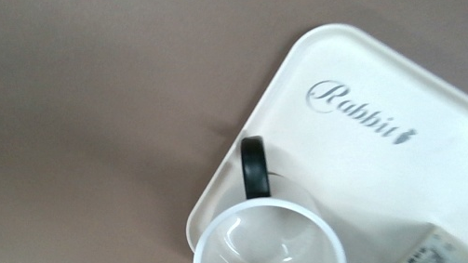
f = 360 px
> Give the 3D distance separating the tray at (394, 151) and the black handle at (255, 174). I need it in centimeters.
Best guess: 12.9 centimeters.
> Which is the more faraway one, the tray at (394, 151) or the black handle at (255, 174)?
I'd go with the tray.
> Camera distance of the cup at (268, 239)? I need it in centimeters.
Depth: 30.9 centimeters.
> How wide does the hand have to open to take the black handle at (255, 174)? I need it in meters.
Looks like 0.015 meters.
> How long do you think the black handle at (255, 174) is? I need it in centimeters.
Around 4.0 centimeters, longest side.
